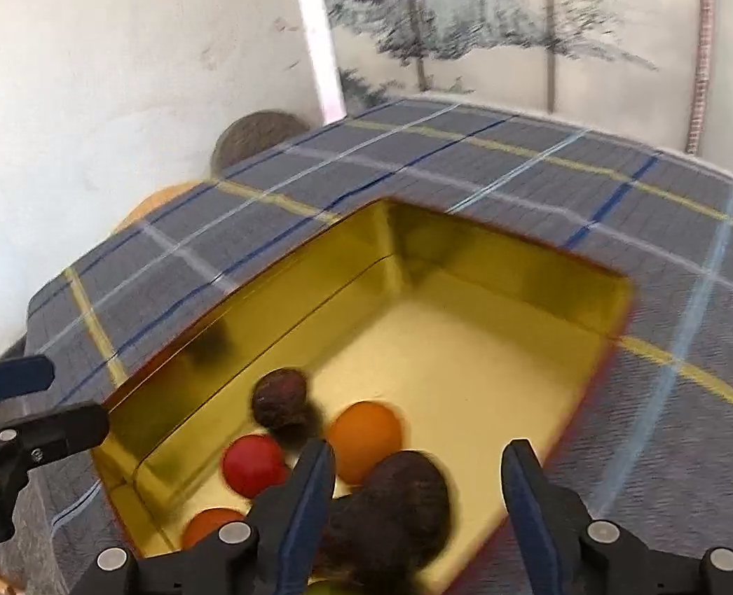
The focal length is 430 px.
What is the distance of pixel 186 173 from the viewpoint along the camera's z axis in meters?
1.569

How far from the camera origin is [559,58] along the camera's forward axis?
0.919 m

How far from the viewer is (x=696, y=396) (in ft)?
0.571

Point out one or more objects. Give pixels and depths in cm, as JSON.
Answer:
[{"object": "dark wrinkled fruit", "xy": [399, 510], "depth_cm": 14.1}]

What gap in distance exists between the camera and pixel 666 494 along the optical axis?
0.142 metres

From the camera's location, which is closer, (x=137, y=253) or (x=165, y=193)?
(x=137, y=253)

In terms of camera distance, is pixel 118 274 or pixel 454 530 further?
pixel 118 274

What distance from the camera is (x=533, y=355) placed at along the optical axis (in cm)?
21.8

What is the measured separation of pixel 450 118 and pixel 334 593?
571 mm

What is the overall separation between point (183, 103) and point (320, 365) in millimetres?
1592

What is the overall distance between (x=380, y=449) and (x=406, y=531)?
37 mm

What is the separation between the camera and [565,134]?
46.7 centimetres

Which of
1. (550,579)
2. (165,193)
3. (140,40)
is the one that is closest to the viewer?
(550,579)

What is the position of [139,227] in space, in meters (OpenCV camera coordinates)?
(-0.281, -0.091, 0.477)

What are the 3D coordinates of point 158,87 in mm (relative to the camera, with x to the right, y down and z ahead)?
(-794, -796, 1355)

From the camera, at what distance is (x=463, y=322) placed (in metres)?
0.248

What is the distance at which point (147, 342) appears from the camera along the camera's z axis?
297 millimetres

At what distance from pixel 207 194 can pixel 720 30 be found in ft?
2.847
